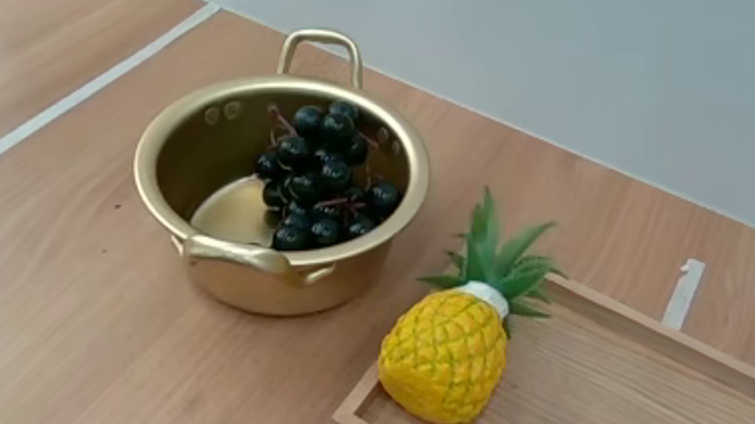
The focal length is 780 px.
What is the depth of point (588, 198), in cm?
55.1
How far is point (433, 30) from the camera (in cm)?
58.1
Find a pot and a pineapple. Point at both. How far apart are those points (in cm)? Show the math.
Pot: at (200, 150), depth ≈ 48.4 cm
Pineapple: at (443, 359), depth ≈ 36.4 cm
Difference in the image plane ≈ 18.5 cm
Depth difference = 48.4 - 36.4 = 12.0 cm
Straight-line distance = √(difference in the image plane² + depth difference²) = √(18.5² + 12.0²) = 22.1 cm
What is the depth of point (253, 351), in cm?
43.5
